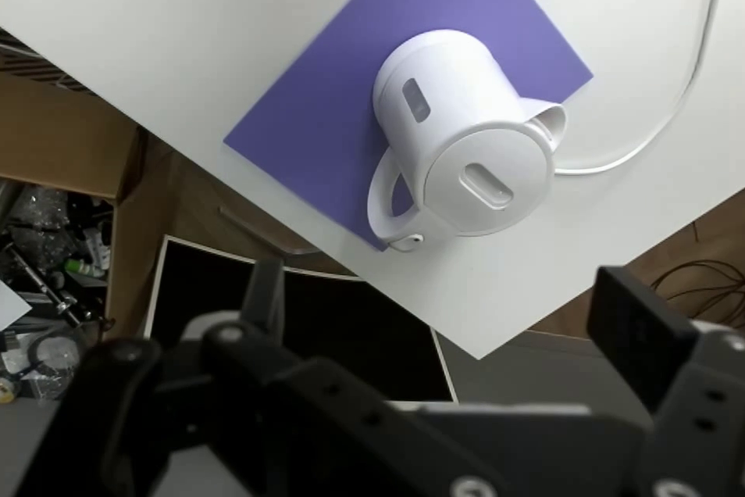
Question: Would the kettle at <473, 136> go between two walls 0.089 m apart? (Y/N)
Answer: N

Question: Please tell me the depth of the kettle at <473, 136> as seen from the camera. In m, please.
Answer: Its depth is about 0.450 m.

